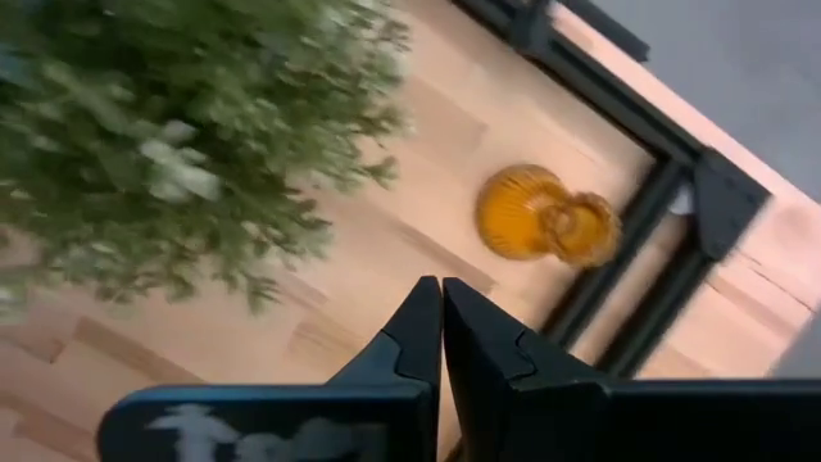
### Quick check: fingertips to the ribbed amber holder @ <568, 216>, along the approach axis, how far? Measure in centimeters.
Approximately 11.8 cm.

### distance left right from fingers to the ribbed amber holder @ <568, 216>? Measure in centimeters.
That's 7.5 cm to the right.

